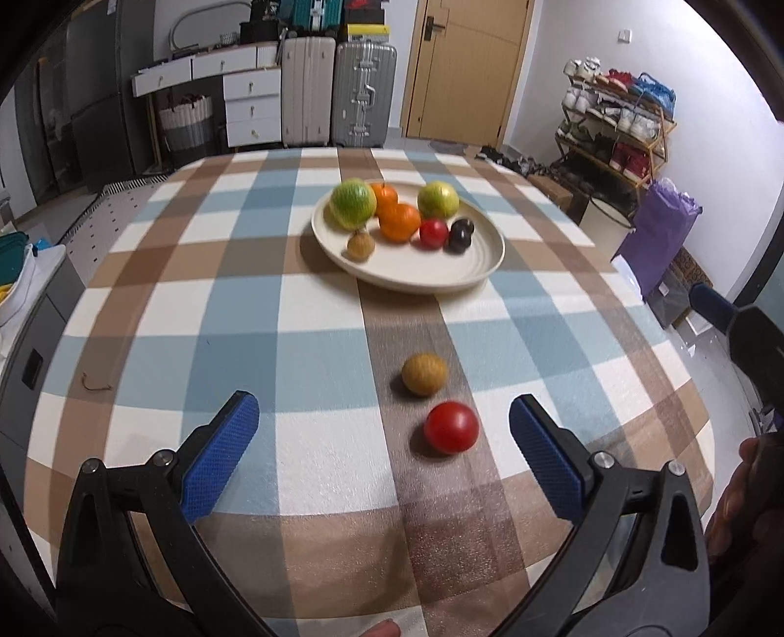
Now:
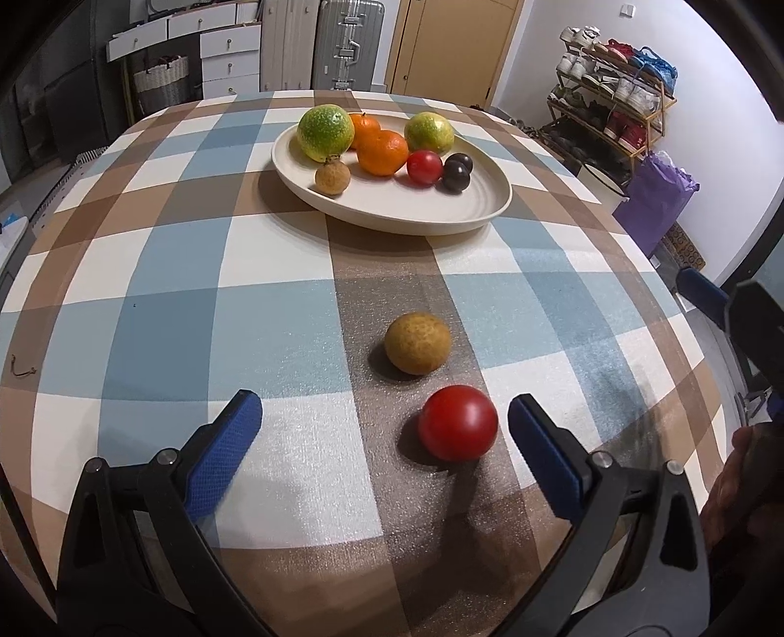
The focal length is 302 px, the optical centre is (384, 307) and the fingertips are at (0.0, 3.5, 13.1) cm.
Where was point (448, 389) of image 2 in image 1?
[444, 404]
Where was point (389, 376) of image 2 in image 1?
[404, 396]
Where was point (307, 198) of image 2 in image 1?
[342, 264]
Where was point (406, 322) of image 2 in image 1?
[416, 359]
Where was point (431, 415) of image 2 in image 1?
[432, 421]
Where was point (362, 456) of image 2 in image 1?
[385, 451]
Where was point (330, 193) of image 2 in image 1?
[359, 258]
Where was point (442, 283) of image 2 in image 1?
[445, 329]
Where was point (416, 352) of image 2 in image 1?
[422, 379]
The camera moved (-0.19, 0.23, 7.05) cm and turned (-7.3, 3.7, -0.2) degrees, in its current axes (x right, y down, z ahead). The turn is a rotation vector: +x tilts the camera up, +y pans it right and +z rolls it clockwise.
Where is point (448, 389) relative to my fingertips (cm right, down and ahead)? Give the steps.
Match in image 1: (444, 404)
Lens distortion: too large to triangulate
Depth ≈ 13.0 cm
Right of the camera ≈ 2.9 cm
Down from the camera ≈ 3.7 cm
Offset = (right, down, depth) − fingertips = (2.9, 3.7, 13.0) − (0.0, 3.5, 13.1) = (2.9, 0.2, -0.1) cm
Would closing now pinch that exact spot? maybe
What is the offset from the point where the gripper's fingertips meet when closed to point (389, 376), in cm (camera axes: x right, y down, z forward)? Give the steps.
Match in image 1: (404, 396)
Lens distortion: too large to triangulate
Depth ≈ 15.7 cm
Right of the camera = (x − centre x) × depth / focal length = (389 − 384) × 15.7 / 302 = 0.3 cm
Down from the camera = (y − centre y) × depth / focal length = (376 − 307) × 15.7 / 302 = 3.6 cm
Offset = (right, down, depth) − fingertips = (0.3, 3.6, 15.7) − (0.0, 3.5, 13.1) = (0.3, 0.1, 2.6) cm
Would closing now pinch that exact spot? no
